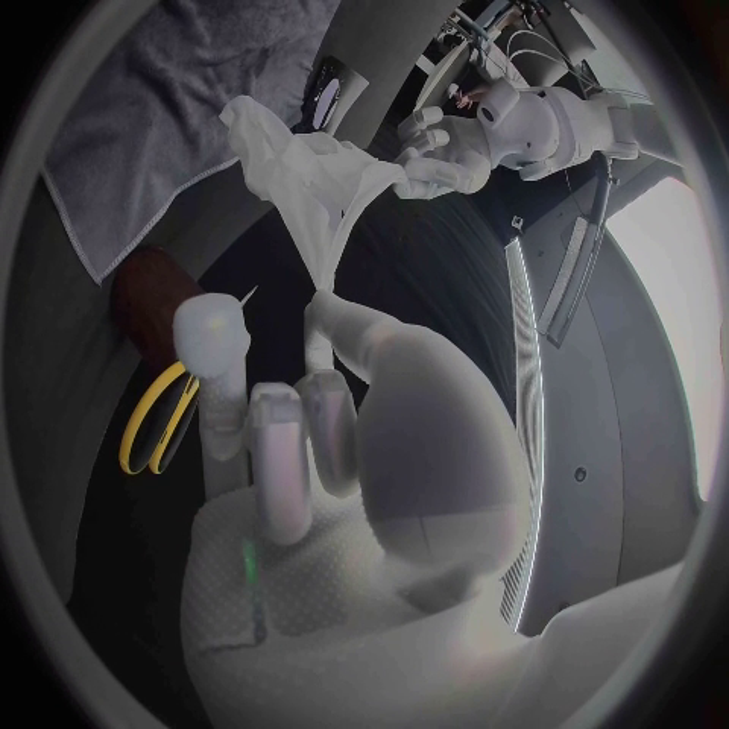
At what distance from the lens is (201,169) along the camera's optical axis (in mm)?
139

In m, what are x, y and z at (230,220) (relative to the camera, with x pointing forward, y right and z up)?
(0.244, -0.192, 0.172)

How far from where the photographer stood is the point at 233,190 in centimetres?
21.0

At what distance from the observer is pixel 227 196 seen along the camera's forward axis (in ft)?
0.679

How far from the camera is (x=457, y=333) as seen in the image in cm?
104.5

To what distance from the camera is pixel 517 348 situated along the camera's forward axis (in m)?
1.394

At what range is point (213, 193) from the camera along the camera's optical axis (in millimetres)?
182

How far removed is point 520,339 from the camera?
1400mm

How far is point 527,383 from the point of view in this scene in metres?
1.206

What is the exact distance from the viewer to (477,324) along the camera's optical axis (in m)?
1.171
